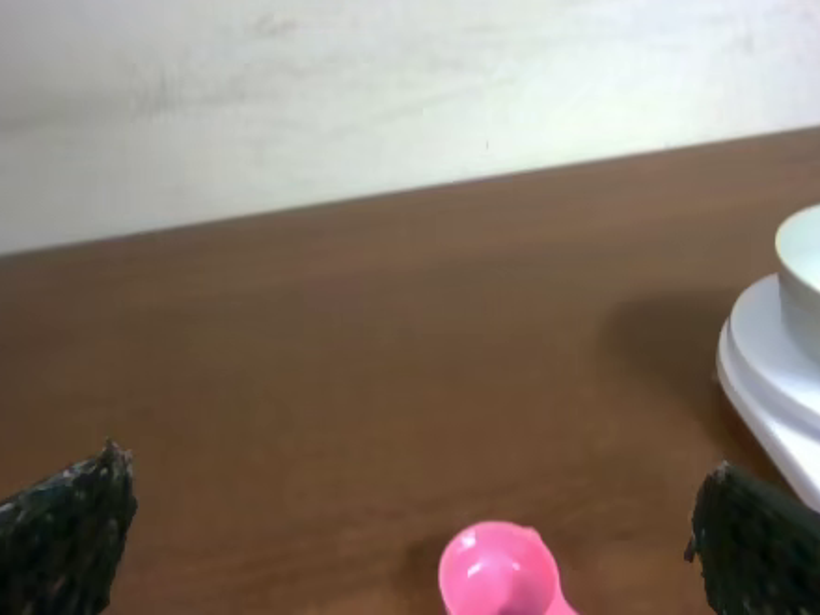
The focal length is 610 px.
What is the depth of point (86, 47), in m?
0.521
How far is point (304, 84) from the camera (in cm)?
56.1
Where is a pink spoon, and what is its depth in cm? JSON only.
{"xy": [500, 574], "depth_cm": 24.8}
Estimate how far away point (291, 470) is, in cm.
32.0
